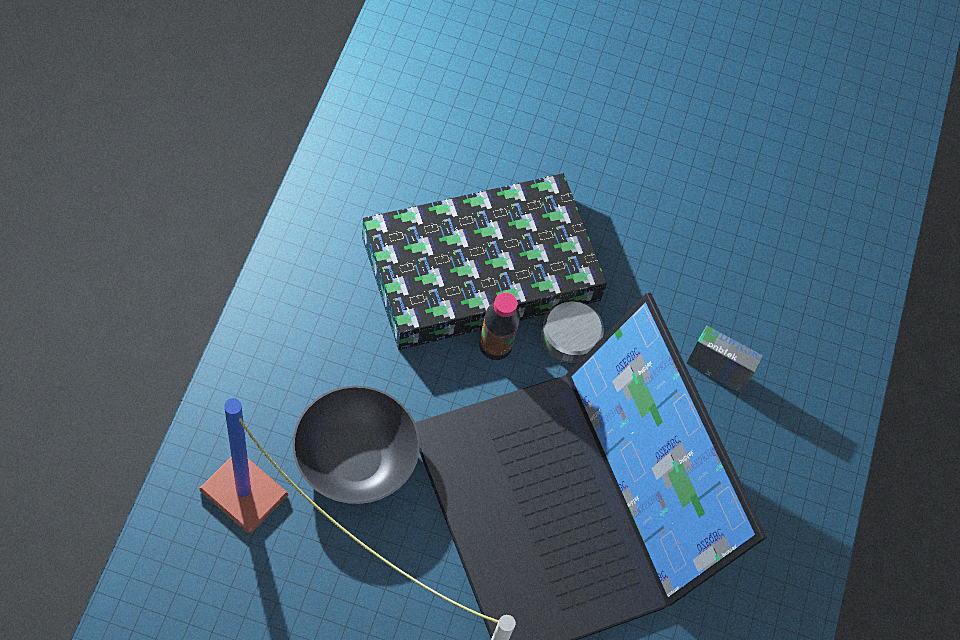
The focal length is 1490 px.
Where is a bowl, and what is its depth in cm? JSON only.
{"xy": [356, 444], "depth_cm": 198.7}
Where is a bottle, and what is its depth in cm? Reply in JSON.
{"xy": [499, 327], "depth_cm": 198.4}
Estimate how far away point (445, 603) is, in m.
1.906
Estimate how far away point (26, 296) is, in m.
2.930
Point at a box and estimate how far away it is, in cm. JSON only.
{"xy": [480, 258], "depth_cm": 207.4}
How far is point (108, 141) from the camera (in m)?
3.108
